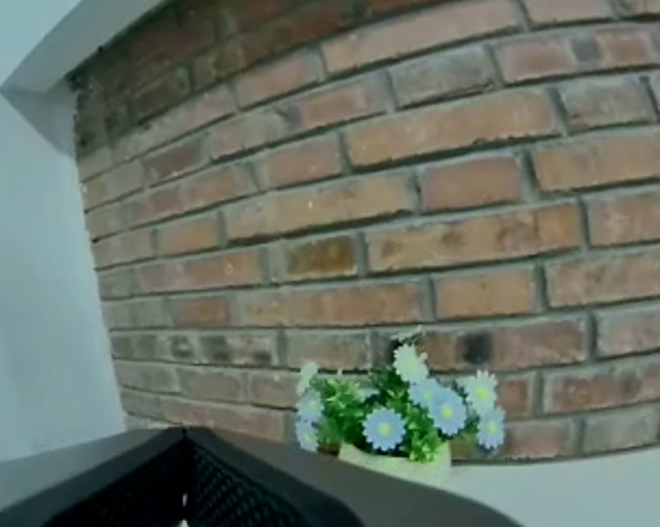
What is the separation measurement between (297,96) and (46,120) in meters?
0.47

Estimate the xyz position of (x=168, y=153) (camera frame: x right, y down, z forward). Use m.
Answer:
(-0.226, -0.168, 0.429)

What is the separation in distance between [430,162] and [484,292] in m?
0.15

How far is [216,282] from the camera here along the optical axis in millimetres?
434

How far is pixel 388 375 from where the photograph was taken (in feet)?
1.10

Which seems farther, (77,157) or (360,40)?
(77,157)

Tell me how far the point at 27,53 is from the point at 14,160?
185mm

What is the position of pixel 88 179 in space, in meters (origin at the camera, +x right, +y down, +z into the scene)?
(-0.422, -0.161, 0.470)

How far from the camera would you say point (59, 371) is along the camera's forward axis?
0.41m

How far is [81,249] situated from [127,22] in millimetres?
400

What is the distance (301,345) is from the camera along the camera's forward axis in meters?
0.42

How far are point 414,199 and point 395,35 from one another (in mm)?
185

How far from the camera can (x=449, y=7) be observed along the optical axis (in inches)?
13.22

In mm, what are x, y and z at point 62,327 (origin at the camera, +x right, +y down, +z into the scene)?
(-441, 115, 421)

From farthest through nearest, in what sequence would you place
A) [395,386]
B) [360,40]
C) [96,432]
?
1. [96,432]
2. [360,40]
3. [395,386]

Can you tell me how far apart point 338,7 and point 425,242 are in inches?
11.47

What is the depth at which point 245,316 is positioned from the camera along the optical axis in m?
0.43

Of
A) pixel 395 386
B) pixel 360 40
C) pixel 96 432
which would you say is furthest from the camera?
pixel 96 432

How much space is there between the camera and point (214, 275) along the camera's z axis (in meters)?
0.43

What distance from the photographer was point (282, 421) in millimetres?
433

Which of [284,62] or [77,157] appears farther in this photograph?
[77,157]

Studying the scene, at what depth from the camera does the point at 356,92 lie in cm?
37.1

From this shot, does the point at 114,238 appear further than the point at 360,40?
Yes
